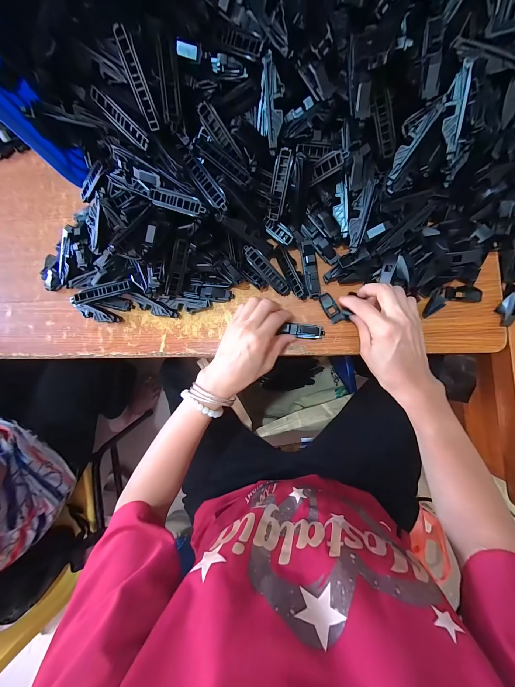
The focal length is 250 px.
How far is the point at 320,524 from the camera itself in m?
0.266

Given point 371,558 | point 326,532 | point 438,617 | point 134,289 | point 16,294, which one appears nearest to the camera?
point 438,617

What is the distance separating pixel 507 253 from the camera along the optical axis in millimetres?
323

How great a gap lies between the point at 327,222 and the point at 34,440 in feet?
2.344

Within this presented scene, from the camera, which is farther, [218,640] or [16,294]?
[16,294]

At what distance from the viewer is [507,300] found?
304 mm

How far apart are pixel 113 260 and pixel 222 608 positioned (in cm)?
40.1

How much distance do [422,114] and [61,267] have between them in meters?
0.504

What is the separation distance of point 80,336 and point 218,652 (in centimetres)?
38.5

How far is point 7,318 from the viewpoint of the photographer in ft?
1.244

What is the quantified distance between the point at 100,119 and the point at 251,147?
18.1 cm

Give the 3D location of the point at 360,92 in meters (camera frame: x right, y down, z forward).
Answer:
(0.099, -0.243, 0.237)

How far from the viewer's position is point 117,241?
0.946ft

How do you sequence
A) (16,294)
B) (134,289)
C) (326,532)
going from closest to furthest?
(326,532) → (134,289) → (16,294)

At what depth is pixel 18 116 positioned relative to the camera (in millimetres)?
273

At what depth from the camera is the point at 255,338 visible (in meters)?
0.276

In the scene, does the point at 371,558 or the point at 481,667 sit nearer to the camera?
the point at 481,667

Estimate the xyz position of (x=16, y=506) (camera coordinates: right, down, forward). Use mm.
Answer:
(-478, 324, 487)

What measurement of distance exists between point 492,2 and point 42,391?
936 mm

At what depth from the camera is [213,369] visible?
0.301m

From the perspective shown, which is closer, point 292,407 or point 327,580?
point 327,580

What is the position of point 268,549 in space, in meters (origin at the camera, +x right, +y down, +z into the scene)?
(0.011, 0.206, 0.246)

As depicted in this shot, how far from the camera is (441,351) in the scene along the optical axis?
319 mm
